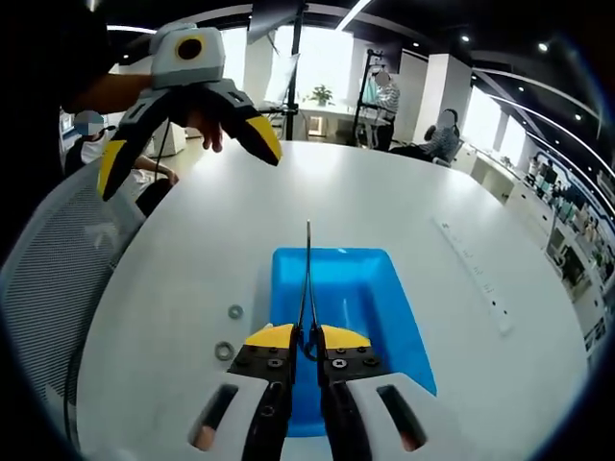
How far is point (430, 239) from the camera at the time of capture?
32.6 centimetres

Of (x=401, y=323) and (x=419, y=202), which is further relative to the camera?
(x=419, y=202)

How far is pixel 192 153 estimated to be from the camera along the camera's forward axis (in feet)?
8.534

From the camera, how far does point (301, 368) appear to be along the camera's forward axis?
0.155m

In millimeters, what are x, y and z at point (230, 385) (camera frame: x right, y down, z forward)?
(-26, 50, 49)

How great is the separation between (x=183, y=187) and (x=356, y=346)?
17.83 inches

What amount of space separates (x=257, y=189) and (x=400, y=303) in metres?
0.330

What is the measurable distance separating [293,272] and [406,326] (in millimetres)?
126

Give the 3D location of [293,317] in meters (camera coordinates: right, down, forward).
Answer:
(-0.017, 0.086, 0.197)

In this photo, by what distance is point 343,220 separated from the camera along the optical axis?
33.9 cm

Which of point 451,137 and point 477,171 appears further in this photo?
point 477,171

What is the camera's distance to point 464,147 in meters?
2.182

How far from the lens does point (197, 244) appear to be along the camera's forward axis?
260 millimetres

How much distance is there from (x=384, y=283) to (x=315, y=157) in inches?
18.22

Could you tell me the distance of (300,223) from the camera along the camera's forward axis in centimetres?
32.0

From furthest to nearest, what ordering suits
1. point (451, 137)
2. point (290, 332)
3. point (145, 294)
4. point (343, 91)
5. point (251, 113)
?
point (343, 91) → point (451, 137) → point (145, 294) → point (251, 113) → point (290, 332)

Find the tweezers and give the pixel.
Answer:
(307, 279)

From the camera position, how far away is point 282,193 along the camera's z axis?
0.388 metres
